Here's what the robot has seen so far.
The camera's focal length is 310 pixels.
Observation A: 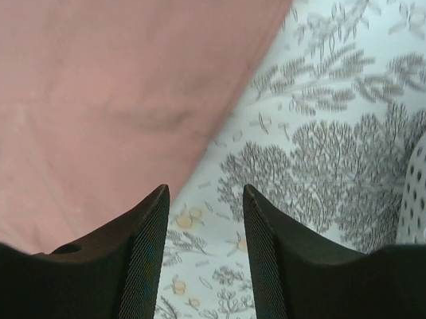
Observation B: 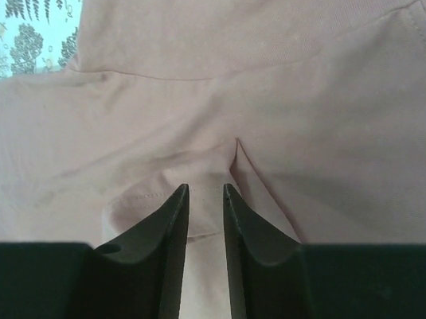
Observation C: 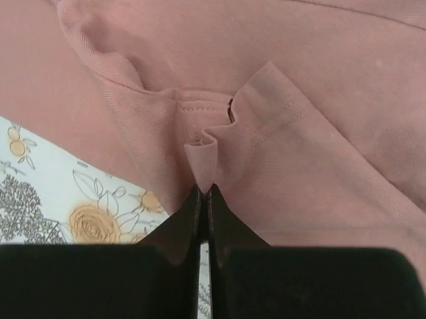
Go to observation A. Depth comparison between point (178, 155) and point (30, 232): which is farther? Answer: Point (30, 232) is farther.
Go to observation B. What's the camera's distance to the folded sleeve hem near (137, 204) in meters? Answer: 0.174 m from the camera.
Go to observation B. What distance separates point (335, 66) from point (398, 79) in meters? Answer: Roughly 0.025 m in a straight line.
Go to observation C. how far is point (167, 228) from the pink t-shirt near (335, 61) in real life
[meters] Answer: I get 0.108 m.
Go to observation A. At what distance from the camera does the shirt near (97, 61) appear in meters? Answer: 0.191 m from the camera.
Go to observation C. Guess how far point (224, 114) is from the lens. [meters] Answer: It's about 0.164 m away.
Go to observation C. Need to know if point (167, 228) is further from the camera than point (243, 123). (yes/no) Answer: no
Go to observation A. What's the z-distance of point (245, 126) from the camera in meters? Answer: Roughly 0.197 m.
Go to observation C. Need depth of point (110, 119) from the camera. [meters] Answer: Point (110, 119) sits about 0.183 m away.
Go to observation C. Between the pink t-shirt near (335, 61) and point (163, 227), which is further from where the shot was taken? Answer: The pink t-shirt near (335, 61), by depth.
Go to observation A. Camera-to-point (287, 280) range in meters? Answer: Its depth is about 0.065 m.
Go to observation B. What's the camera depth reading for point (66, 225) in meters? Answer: 0.302 m from the camera.
